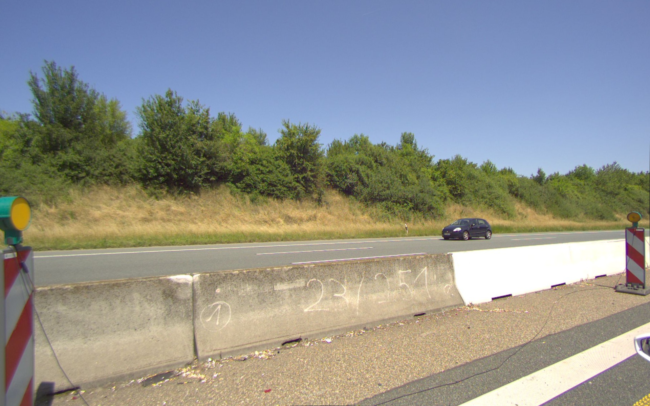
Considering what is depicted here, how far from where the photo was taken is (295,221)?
2689cm

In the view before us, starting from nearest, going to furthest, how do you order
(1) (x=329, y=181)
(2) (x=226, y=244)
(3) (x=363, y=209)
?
1. (2) (x=226, y=244)
2. (3) (x=363, y=209)
3. (1) (x=329, y=181)

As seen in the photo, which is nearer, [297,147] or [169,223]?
[169,223]

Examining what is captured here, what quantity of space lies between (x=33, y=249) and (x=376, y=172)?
28065 millimetres

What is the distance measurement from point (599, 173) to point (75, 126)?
84.1 m

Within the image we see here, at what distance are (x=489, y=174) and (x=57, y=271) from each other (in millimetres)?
55844

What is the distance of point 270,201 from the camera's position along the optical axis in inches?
1110

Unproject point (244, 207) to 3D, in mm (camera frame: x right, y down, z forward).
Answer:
(-6577, 152, 26473)

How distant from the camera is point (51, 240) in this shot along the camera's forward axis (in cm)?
1589

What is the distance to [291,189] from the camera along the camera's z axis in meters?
30.4

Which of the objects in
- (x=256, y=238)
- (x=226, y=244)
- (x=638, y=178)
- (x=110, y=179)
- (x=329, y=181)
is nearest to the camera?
(x=226, y=244)

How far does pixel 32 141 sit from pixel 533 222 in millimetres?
46884

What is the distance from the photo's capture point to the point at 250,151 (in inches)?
1157

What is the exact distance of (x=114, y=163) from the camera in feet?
78.1

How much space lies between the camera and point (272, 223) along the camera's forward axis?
25643 mm

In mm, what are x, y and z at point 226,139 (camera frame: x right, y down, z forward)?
(-8809, -5548, 29073)

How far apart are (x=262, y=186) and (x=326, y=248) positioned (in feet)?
50.1

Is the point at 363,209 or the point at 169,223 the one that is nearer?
the point at 169,223

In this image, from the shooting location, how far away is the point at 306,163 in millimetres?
31118

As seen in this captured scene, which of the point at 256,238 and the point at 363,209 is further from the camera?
the point at 363,209

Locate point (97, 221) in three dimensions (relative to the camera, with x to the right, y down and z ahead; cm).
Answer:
(-1393, 90, 2017)

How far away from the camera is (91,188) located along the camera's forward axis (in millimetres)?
22489

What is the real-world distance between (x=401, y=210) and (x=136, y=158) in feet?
75.5
